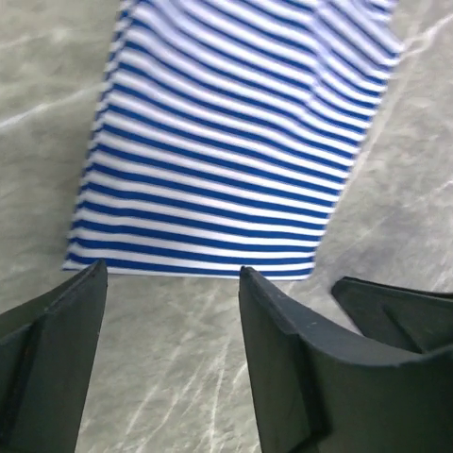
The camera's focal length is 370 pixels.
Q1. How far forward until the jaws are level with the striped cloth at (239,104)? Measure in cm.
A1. 11.7

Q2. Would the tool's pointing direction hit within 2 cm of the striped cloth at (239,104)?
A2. No.

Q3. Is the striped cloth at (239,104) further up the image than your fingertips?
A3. Yes.

